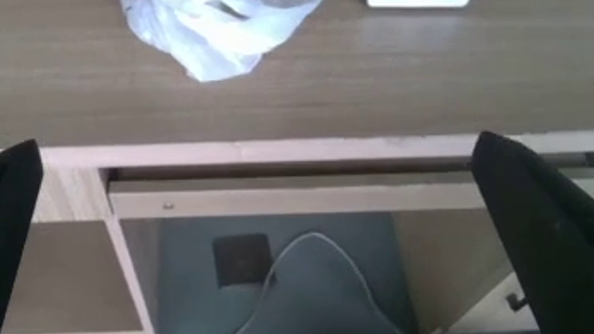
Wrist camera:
Does the camera see the spot at (x=445, y=81) from a shorter distance than the spot at (x=141, y=271)? Write 1 for yes and 0 for no.
1
Check whether the spot at (x=421, y=83) lies at a greater depth than the spot at (x=295, y=16). Write 1 for yes and 0 for no.
1
More than 600 mm between the camera and the spot at (x=404, y=257)? Write 1 for yes and 0 for no.
1
The spot at (x=261, y=60) — depth?
491 mm or so.
Say the depth of the spot at (x=433, y=136).
Roughly 467 mm.
Tell me how far it is between the spot at (x=421, y=83) and the spot at (x=404, y=257).
approx 712 mm
What is the Euclidean distance between the spot at (x=261, y=60) and the spot at (x=141, y=271)?
Just about 409 mm.
